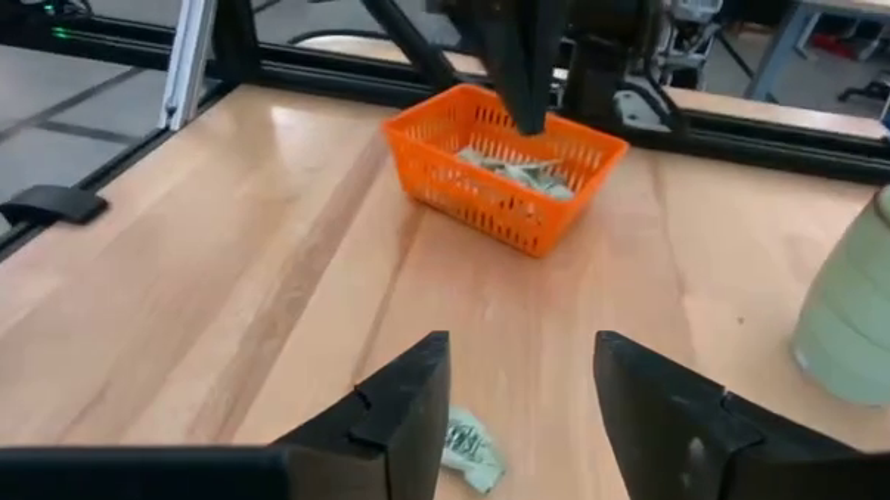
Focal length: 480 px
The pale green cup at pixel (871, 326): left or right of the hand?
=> Right
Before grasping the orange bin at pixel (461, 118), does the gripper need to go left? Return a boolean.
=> True
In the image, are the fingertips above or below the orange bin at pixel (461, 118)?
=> Below
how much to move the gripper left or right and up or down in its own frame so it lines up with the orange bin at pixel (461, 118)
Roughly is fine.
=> Left 2 cm and up 3 cm
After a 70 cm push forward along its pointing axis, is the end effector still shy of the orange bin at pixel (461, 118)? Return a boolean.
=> False
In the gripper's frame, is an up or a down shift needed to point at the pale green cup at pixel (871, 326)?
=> Down
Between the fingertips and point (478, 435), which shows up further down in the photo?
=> Point (478, 435)
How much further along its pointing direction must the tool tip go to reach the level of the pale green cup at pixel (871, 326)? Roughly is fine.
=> 11 cm
